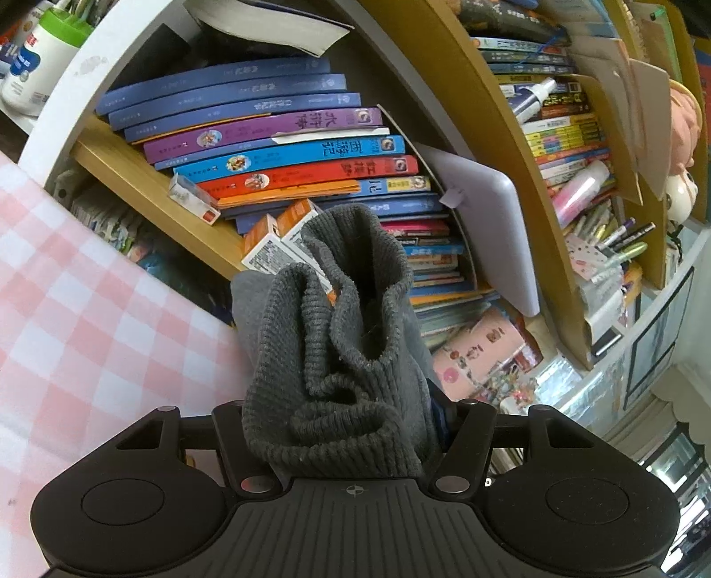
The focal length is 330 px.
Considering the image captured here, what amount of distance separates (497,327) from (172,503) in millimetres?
446

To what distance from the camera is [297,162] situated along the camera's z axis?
302mm

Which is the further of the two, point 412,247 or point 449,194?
point 412,247

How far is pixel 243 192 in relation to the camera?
302 mm

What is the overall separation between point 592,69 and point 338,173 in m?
0.394

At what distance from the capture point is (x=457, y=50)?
22.0 cm

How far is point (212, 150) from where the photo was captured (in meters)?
0.267

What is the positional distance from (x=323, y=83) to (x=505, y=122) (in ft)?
0.594

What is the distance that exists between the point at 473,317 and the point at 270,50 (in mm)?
436

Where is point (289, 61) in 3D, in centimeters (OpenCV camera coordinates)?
(-6.4, -23.3, 24.8)

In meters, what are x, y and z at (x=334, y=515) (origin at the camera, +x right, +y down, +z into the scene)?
(-0.004, 0.039, 0.053)

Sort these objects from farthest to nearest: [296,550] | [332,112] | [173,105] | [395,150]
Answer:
[395,150], [332,112], [173,105], [296,550]

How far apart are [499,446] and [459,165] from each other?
299mm

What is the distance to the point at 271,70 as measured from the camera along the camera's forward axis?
247mm

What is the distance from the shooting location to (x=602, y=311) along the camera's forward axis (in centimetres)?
47.6

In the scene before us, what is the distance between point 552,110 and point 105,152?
0.518m

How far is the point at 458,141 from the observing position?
1.221ft

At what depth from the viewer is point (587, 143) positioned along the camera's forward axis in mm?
373

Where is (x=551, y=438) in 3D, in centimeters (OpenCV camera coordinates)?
(5.4, 3.6, 7.5)

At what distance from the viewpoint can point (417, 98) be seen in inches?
13.16

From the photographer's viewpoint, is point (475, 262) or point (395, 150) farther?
point (475, 262)

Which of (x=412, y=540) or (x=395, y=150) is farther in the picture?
(x=395, y=150)

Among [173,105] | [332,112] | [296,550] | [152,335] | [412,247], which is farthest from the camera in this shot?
[412,247]
